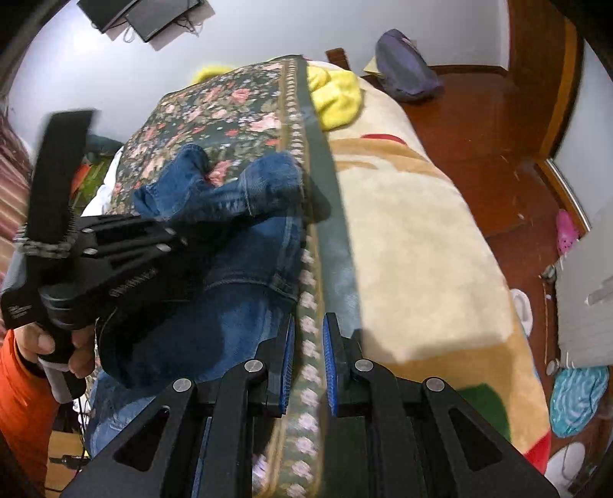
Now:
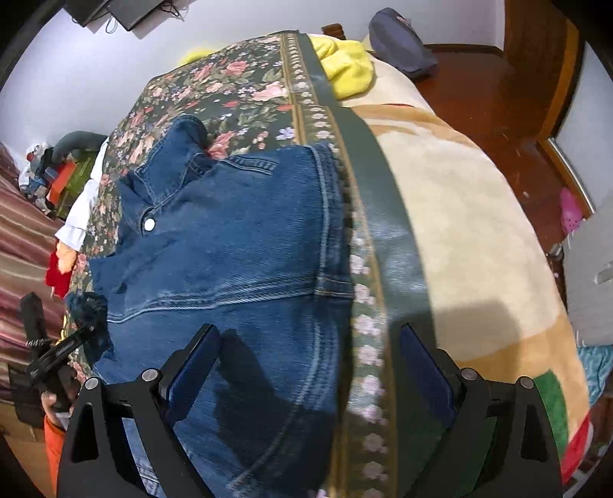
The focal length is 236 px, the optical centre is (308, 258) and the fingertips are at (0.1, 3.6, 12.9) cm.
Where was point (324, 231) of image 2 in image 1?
[283, 246]
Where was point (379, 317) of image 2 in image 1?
[318, 319]
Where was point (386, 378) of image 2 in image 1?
[321, 369]
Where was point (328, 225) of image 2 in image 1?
[287, 243]
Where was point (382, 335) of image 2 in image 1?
[319, 332]
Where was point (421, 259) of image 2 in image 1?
[355, 275]
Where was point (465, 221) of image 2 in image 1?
[403, 245]
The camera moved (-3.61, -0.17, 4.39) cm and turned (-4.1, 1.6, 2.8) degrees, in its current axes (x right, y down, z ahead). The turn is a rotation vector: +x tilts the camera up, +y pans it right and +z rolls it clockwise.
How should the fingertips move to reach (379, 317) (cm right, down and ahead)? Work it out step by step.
Match in image 1: (318, 319)
Lens distortion: small
Without the rotation = (318, 319) rotated by (4.1, -1.6, -2.8) degrees = (314, 301)
Shift in x = 314 − 379 = -65 px
Pixels from centre = 314 − 308 = 6 px
Depth = (focal length × move right − pixels from centre × move ahead) / shift = (236 × (-3.61) − 6 × 4.39) / (-65) = (-851.96 − 26.34) / (-65) = -878.3 / (-65) = 13.5 cm
Right of the camera ≈ 4.3 cm
Down from the camera ≈ 3.6 cm
From the fingertips = (right, down, depth) − fingertips = (4.3, 3.6, 13.5) − (0.1, 3.6, 12.9) = (4.2, 0.0, 0.6) cm
Between the fingers? maybe
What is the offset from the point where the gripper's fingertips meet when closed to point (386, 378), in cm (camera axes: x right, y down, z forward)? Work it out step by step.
Match in image 1: (321, 369)
Lens distortion: too large to triangulate
Depth ≈ 11.5 cm
Right of the camera ≈ 4.4 cm
Down from the camera ≈ 6.8 cm
From the fingertips = (right, down, depth) − fingertips = (4.4, 6.8, 11.5) − (0.1, 3.6, 12.9) = (4.3, 3.2, -1.4) cm
Between the fingers? no
